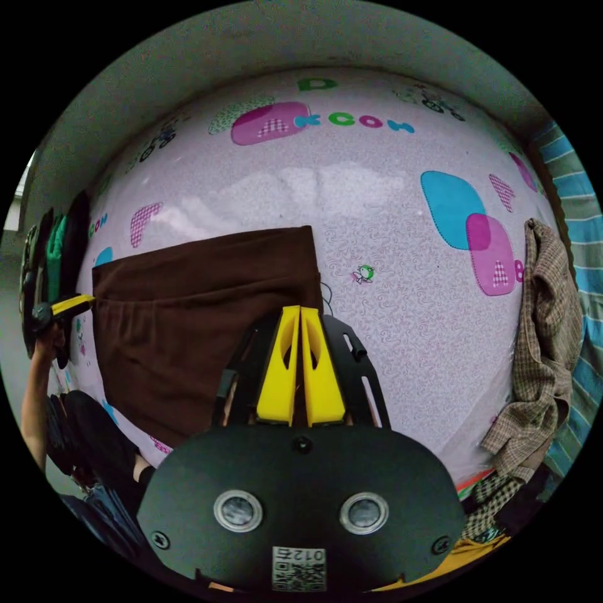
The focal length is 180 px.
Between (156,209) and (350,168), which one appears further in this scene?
(156,209)

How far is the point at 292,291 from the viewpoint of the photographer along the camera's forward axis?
19.4 centimetres

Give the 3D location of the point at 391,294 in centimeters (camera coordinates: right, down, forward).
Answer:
(10.2, -1.4, 18.5)

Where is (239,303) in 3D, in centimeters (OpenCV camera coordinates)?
(-7.5, -0.5, 20.1)

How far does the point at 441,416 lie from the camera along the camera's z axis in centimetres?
17.9

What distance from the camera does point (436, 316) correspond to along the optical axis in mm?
180

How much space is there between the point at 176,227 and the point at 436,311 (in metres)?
0.382

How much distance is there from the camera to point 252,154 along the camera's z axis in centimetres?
19.8

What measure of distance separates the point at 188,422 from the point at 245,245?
0.277m

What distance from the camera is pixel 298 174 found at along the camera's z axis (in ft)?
0.630

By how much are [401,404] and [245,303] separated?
235mm

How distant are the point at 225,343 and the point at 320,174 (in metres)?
0.247

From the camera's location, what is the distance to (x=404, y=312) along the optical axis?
0.184 m

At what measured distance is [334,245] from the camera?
0.190 metres

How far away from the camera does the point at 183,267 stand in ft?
0.668

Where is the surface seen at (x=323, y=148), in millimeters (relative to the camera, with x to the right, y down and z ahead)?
(29, -224, 188)

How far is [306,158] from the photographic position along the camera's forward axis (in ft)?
0.625

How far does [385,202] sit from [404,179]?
0.057 meters

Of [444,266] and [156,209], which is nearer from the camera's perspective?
[444,266]

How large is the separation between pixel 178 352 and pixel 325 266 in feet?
0.752
